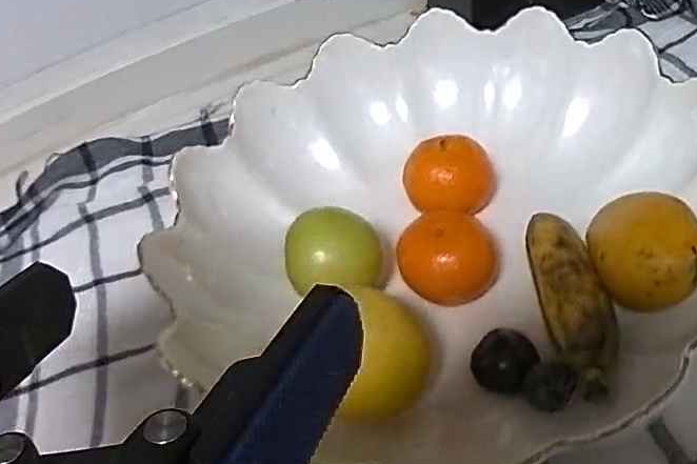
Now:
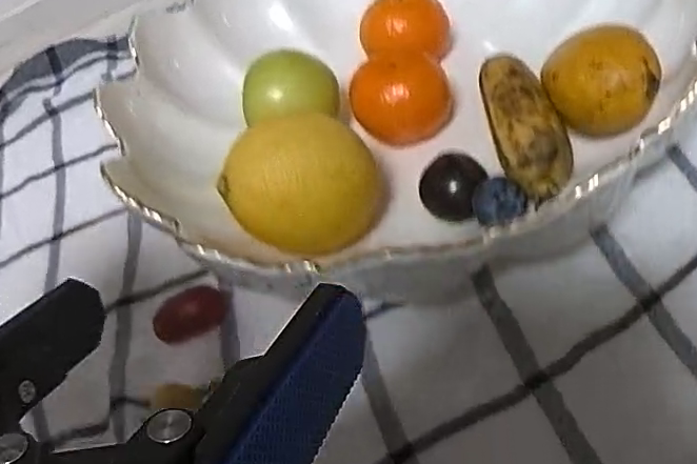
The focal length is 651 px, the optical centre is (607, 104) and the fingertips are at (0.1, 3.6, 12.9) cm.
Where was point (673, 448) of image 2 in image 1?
out of view
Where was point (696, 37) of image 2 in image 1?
out of view
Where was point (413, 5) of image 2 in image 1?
[457, 156]
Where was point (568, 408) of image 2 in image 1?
out of view
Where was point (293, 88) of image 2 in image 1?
[337, 250]
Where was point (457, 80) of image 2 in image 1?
[502, 237]
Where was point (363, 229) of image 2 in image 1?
[413, 396]
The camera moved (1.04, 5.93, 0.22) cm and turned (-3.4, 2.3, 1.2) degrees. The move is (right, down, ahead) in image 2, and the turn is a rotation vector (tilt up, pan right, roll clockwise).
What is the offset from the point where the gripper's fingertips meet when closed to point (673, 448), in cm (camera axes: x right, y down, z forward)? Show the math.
Same point in image 1: out of view, so can't triangulate
Estimated depth: about 18.8 cm
Right of the camera: about 2.1 cm
Down from the camera: about 11.1 cm
Offset = (right, down, depth) - fingertips = (2.1, 11.1, 18.8) - (0.1, 3.6, 12.9) = (2.0, 7.5, 5.9) cm
If I closed now, would that point be between the fingertips? no
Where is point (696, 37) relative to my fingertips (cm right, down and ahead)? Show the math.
Same point in image 1: out of view, so can't triangulate
Estimated depth: about 26.3 cm
Right of the camera = (x - centre x) * depth / focal length = (696 - 607) * 26.3 / 651 = 3.6 cm
Down from the camera = (y - centre y) * depth / focal length = (37 - 104) * 26.3 / 651 = -2.7 cm
Offset = (right, down, depth) - fingertips = (3.6, -2.7, 26.3) - (0.1, 3.6, 12.9) = (3.5, -6.3, 13.4) cm
If I closed now, would that point be between the fingertips? no
